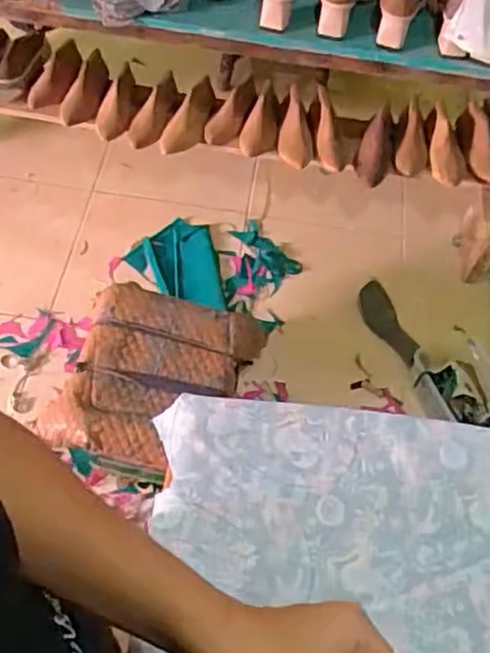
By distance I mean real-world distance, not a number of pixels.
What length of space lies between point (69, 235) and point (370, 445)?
1.230 metres

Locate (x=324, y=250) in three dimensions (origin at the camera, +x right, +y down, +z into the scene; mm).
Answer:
(203, -194, 1736)

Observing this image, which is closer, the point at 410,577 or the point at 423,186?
the point at 410,577

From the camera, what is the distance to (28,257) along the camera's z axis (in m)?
1.659

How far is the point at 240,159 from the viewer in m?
1.783

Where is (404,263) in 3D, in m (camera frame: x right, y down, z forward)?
(0.390, -0.156, 1.670)

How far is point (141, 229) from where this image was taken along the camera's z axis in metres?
1.779

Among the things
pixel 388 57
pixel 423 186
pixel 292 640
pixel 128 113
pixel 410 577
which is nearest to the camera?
pixel 292 640

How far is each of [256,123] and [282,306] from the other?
0.435 meters

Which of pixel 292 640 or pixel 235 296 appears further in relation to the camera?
pixel 235 296

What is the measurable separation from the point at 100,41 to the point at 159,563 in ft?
5.070

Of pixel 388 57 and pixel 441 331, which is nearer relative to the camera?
pixel 388 57

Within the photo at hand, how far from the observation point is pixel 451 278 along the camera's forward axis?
1.666 meters

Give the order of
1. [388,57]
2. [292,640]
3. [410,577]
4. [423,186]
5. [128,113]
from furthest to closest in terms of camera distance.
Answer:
1. [423,186]
2. [128,113]
3. [388,57]
4. [410,577]
5. [292,640]

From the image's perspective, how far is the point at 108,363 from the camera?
119.0 centimetres

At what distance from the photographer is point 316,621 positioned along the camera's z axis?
0.364m

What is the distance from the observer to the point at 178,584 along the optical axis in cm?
36.4

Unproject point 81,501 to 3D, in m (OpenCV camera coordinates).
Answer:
(-0.089, 0.095, 0.376)

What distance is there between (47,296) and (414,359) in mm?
846

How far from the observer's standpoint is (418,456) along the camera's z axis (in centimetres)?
65.7

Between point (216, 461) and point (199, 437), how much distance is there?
28 millimetres

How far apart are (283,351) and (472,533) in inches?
37.65

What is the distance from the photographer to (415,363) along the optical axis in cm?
148.5
